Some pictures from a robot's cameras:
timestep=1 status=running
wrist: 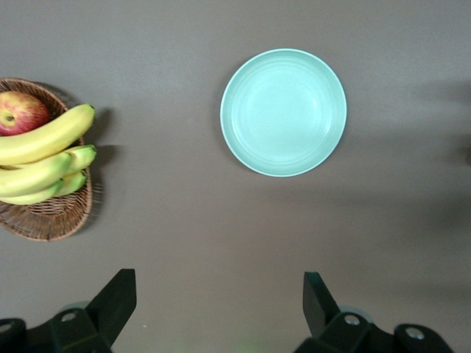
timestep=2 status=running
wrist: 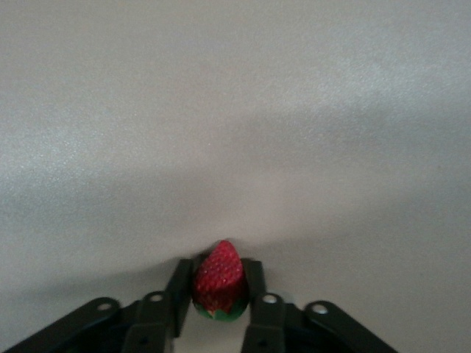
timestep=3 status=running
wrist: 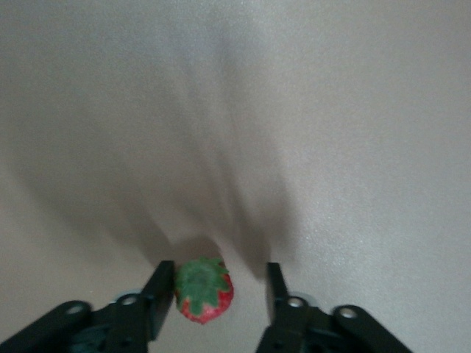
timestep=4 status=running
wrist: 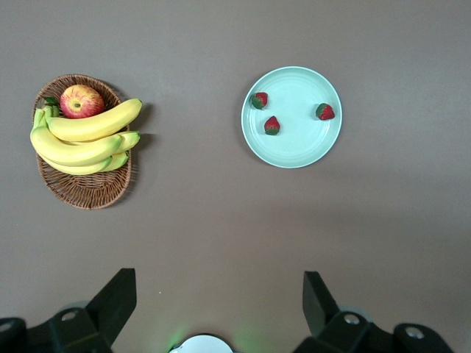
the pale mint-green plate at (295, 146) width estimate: 0.199 m
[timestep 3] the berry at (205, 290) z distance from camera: 0.138 m
